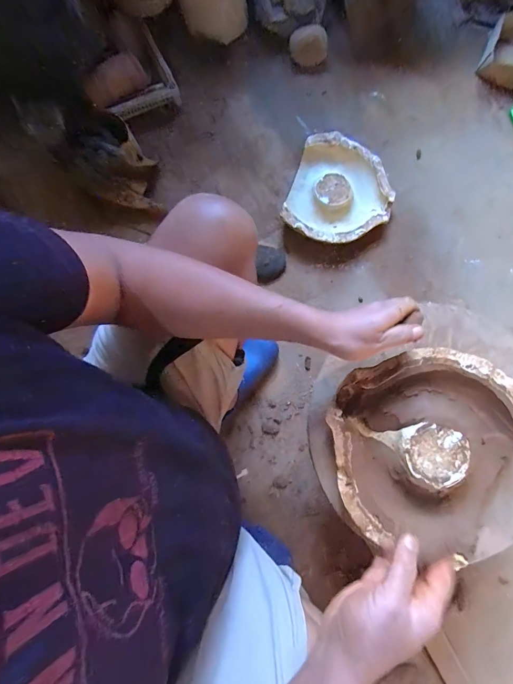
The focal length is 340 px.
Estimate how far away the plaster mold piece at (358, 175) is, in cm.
88.9
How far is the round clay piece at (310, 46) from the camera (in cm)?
101.2
